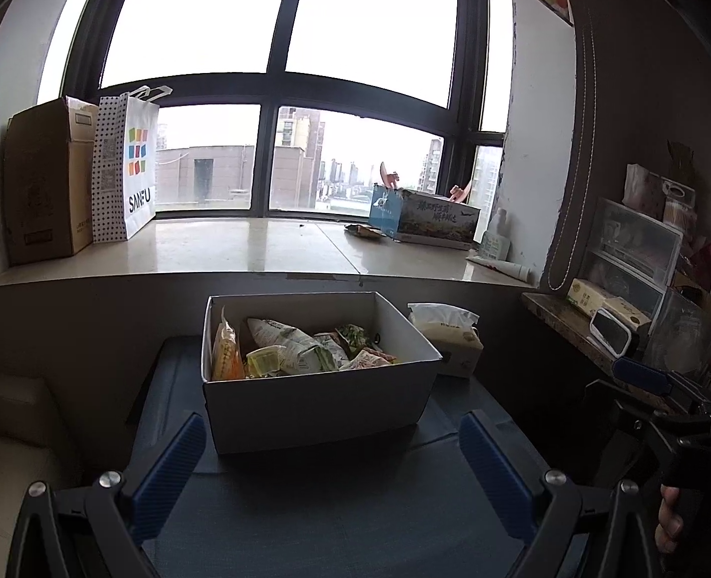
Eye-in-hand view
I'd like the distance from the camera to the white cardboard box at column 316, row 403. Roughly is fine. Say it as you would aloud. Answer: thirty-three centimetres
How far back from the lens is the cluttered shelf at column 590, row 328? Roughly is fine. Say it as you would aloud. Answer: fifty-eight centimetres
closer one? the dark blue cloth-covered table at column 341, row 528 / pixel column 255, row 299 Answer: the dark blue cloth-covered table at column 341, row 528
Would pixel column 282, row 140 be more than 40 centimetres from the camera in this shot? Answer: yep
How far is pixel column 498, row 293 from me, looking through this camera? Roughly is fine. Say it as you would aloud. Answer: seventy-three centimetres
